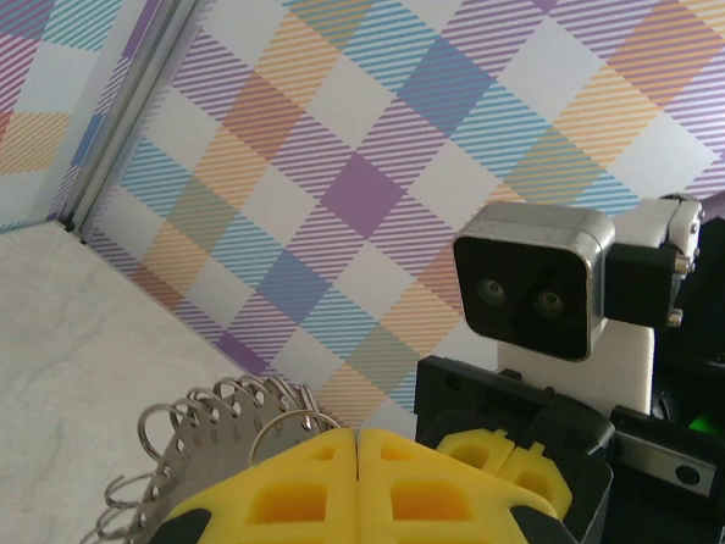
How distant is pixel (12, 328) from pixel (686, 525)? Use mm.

It's about 603 mm.

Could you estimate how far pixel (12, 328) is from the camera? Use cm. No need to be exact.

Close to 51 cm.

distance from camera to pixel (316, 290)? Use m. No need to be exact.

Looks like 0.72 m.

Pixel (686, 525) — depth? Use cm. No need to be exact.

Pixel (686, 525) sits about 14 cm away.

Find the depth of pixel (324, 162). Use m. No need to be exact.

About 0.66 m.

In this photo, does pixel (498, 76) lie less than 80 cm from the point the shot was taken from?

Yes

